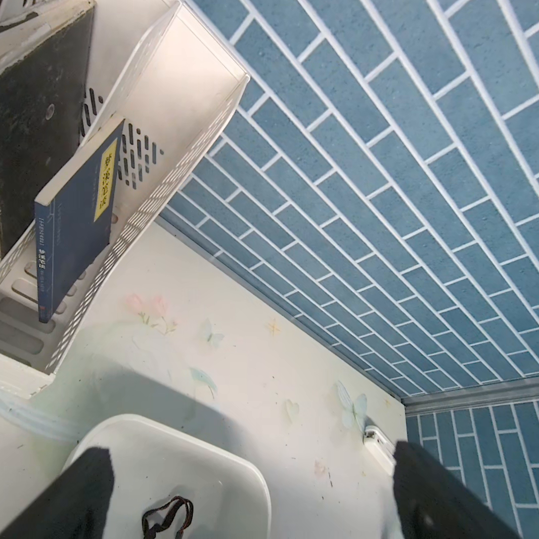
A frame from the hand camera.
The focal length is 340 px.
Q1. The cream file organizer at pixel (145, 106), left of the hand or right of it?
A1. Left, judging by the image.

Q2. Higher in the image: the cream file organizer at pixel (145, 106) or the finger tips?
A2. The cream file organizer at pixel (145, 106) is higher in the image.

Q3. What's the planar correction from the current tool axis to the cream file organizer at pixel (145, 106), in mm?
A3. Shift 117 millimeters to the left and 58 millimeters up.

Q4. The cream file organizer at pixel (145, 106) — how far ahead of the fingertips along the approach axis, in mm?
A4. About 340 millimeters, forward only.

